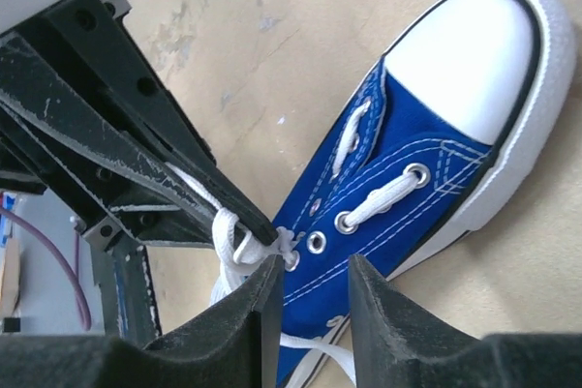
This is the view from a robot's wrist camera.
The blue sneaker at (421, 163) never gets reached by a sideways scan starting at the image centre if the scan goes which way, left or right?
left
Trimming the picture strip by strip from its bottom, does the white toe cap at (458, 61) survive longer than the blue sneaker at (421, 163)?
yes
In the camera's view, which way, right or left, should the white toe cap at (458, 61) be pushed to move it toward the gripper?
left
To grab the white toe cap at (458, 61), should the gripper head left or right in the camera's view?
right
